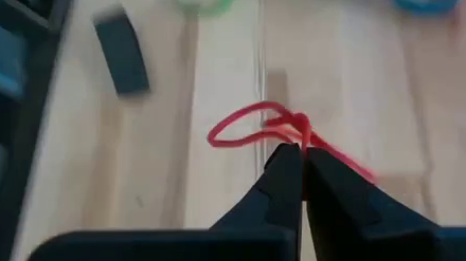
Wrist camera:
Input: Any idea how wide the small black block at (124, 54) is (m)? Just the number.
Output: 0.020
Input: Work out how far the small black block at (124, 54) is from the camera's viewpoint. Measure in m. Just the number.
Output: 0.202
